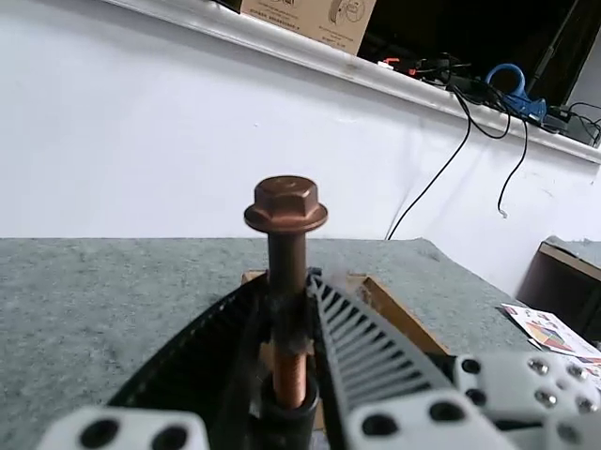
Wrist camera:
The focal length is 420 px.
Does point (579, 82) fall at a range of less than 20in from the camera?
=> No
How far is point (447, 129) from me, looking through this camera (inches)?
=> Roughly 28.9in
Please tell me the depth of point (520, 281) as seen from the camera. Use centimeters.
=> Roughly 118.8cm
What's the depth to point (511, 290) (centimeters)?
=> Roughly 117.4cm
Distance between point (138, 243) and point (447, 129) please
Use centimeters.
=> Roughly 54.0cm
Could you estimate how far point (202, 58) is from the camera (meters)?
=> Roughly 0.444m
